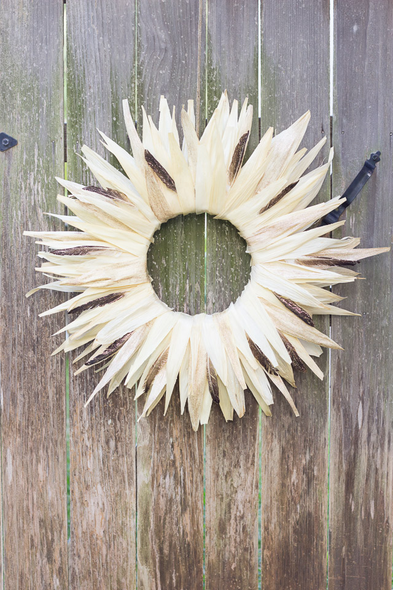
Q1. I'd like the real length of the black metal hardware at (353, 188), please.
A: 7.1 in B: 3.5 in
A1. A: 7.1 in

